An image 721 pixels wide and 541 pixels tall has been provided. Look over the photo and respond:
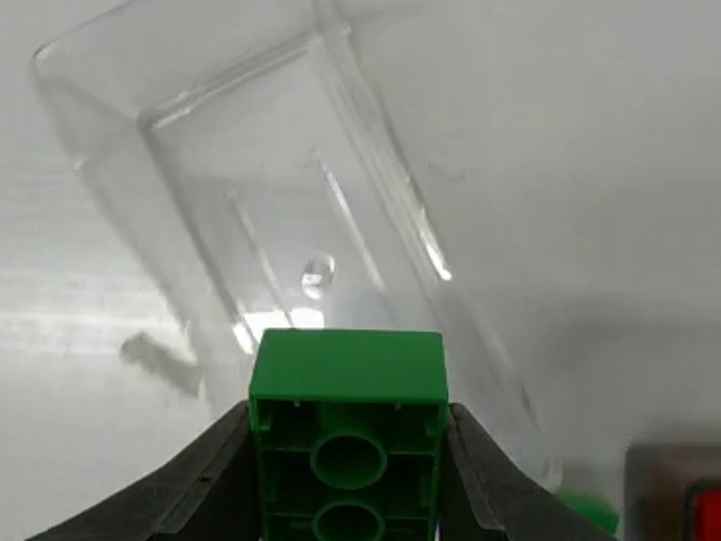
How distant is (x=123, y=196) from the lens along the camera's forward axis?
0.268 metres

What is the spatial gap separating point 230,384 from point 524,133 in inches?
5.14

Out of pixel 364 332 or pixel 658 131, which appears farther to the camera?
pixel 658 131

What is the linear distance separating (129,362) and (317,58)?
0.398 ft

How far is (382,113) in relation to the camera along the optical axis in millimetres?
264

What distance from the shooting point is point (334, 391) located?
124mm

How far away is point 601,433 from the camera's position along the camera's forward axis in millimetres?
257

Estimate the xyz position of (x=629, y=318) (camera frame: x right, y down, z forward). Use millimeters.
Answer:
(90, 16, 258)

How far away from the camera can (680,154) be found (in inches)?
10.17

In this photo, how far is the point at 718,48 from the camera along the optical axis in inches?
10.17

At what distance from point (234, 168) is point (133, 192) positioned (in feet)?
0.116

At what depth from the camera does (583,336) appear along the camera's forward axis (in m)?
0.259

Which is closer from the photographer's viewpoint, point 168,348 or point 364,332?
point 364,332

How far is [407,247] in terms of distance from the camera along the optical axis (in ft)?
0.860

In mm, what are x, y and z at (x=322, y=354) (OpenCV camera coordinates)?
(-7, 15, 136)

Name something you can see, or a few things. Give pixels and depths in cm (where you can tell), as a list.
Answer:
- green brick (348,372): 13.0 cm
- clear bin (265,192)

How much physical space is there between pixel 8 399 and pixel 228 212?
0.100m
